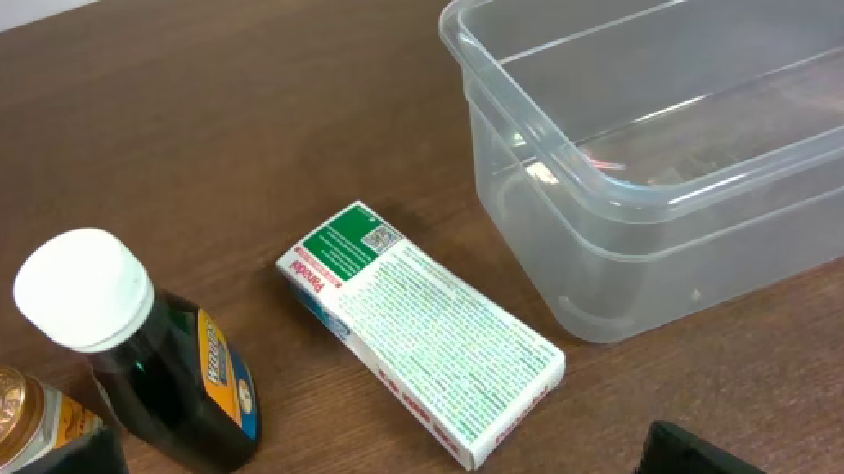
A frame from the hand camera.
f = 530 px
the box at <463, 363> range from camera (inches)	7.8
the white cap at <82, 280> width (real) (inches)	1.4
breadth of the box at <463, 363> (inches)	2.0
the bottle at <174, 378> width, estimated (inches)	1.6
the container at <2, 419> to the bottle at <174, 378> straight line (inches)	2.9
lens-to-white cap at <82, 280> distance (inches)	5.4
